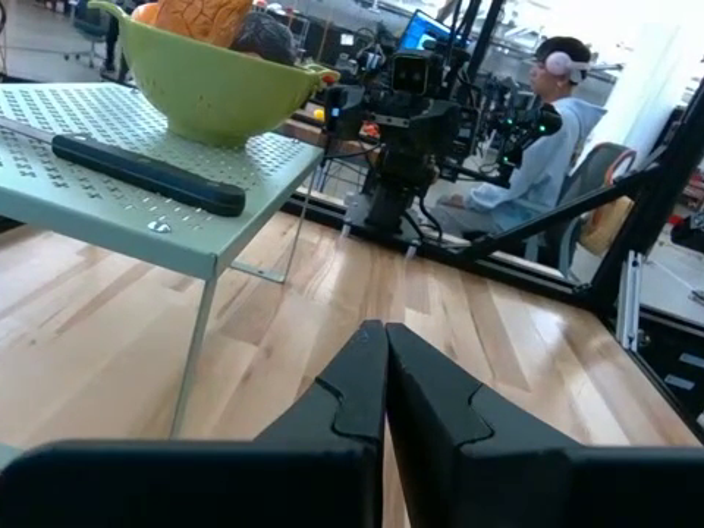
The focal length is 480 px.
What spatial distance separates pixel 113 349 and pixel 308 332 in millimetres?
169

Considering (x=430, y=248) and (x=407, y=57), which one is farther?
(x=430, y=248)

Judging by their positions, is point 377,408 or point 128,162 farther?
point 128,162

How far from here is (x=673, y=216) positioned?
783mm

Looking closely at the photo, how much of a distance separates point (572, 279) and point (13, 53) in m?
4.943

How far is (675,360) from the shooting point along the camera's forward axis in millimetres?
824

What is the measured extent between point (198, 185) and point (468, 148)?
1.283 ft

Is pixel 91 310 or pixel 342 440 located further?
pixel 91 310

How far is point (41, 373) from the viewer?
301 millimetres

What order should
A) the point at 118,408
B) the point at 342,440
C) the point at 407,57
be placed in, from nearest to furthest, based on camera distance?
the point at 342,440 → the point at 118,408 → the point at 407,57

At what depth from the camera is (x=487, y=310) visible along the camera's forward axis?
0.628 metres

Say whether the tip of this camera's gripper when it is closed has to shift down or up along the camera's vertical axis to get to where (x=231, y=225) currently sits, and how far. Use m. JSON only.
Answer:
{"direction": "up", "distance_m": 0.038}

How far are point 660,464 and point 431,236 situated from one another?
0.765m

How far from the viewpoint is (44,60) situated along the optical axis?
4209 mm

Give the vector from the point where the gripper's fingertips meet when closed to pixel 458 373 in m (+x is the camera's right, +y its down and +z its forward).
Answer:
(0.011, -0.002, -0.030)

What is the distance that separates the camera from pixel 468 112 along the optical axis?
0.533 m

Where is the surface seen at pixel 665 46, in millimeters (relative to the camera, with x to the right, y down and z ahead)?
(2005, -1396, 3086)

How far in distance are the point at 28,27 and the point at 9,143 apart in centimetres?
515.1

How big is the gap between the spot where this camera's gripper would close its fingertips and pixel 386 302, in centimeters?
44.5

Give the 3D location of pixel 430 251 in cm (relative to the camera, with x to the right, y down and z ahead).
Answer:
(12.5, -2.0, 76.6)

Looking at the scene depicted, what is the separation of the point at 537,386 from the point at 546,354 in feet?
0.290

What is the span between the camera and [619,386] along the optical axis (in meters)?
0.534

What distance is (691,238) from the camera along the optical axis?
0.853m

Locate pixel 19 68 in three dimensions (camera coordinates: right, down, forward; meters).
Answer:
(-2.905, -1.711, 4.034)

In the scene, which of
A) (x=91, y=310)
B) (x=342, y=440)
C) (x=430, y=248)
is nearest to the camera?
(x=342, y=440)

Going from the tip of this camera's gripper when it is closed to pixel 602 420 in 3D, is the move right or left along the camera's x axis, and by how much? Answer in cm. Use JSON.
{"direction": "right", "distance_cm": 23.3}

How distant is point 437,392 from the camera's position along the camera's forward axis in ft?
0.237
